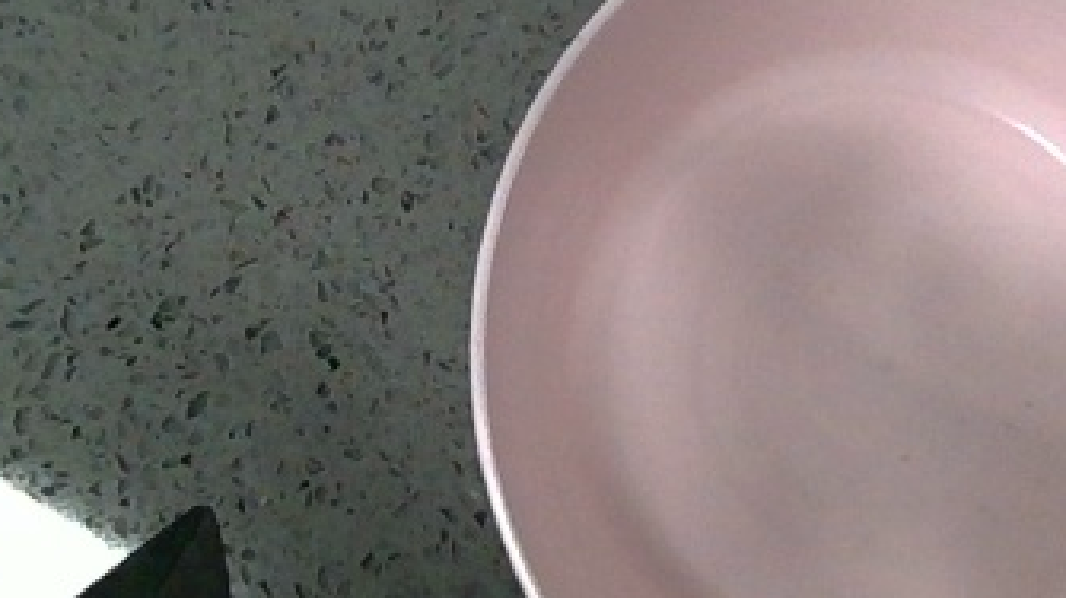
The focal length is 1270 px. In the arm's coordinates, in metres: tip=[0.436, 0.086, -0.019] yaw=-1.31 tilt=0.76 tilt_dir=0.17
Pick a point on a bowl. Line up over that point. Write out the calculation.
Bowl: at (972, 243)
Where the gripper would land: (625, 544)
Offset right in the picture ≈ 0.052 m
Offset up in the picture ≈ 0.045 m
Picture right, in the arm's axes = (cos(yaw), sin(yaw)) = (cos(-1.31), sin(-1.31)) = (0.258, -0.966)
Picture up, in the arm's axes = (-sin(yaw), cos(yaw)) = (0.966, 0.258)
Move = offset right × picture right + offset up × picture up = 0.052 × (0.258, -0.966) + 0.045 × (0.966, 0.258) = (0.057, -0.039) m
New position = tip + move = (0.436, 0.086) + (0.057, -0.039) = (0.493, 0.047) m
Length of the move = √(0.057² + (-0.039)²) = 0.069 m
Lined up before the move (within 0.02 m)? 0.069 ≥ 0.02, so no
